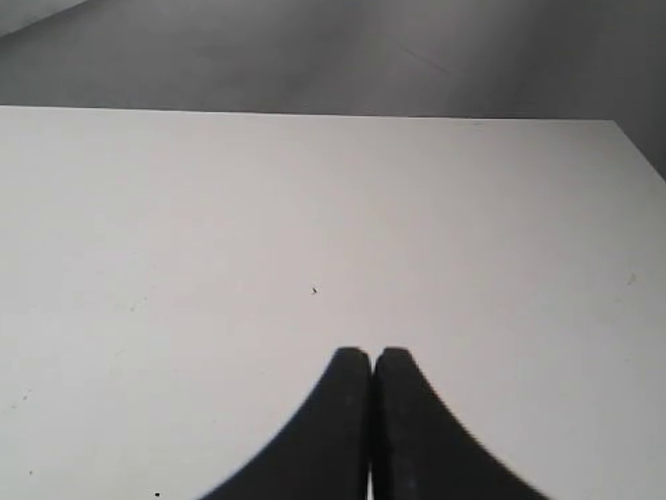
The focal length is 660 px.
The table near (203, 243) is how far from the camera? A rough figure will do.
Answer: approx. 48 cm
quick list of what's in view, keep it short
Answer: white tabletop with small dark specks, black gripper fingers, grey background
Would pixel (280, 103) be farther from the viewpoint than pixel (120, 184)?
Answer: yes
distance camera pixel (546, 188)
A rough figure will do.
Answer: approx. 56 cm
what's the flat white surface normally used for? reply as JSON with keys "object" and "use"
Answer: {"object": "table", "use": "putting things on or working at"}
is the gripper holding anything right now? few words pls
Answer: No, nothing held
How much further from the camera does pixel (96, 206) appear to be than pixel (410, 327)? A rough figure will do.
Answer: approx. 11 cm
